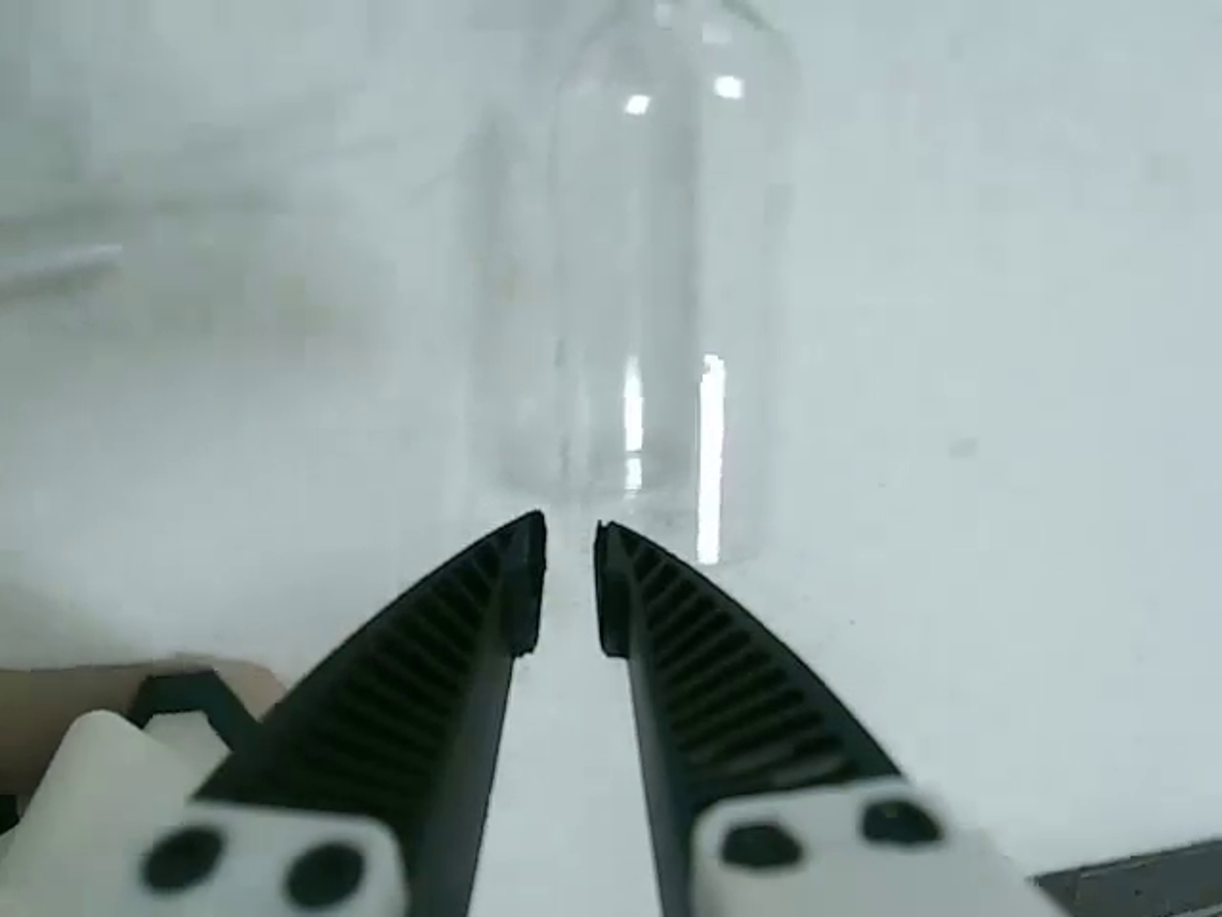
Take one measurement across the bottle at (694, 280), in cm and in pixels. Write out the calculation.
Real size ≈ 4.9 cm
Edges: (558, 271), (775, 286)
Size in the image = √((775 − 558)² + (286 − 271)²) = 218 px
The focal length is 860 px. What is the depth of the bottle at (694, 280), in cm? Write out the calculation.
Depth = focal length × real size / size in the image = 860 × 4.9 / 218 = 19.3 cm
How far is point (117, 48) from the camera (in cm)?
14.7
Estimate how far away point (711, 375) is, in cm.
19.3
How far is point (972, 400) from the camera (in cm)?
21.3
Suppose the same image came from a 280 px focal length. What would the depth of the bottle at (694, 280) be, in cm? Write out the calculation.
Depth = focal length × real size / size in the image = 280 × 4.9 / 218 = 6.3 cm
